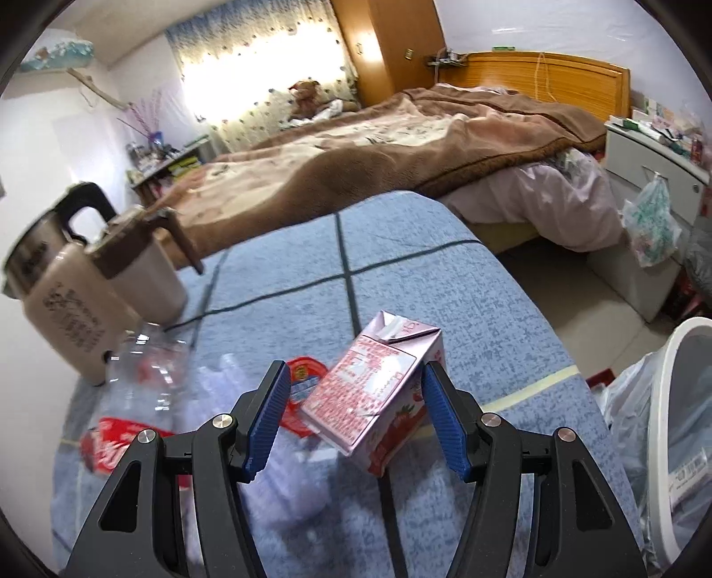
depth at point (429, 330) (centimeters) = 12.4
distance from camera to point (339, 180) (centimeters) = 48.5
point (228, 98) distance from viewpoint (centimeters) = 178.0
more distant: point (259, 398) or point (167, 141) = point (167, 141)
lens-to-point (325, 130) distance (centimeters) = 139.9
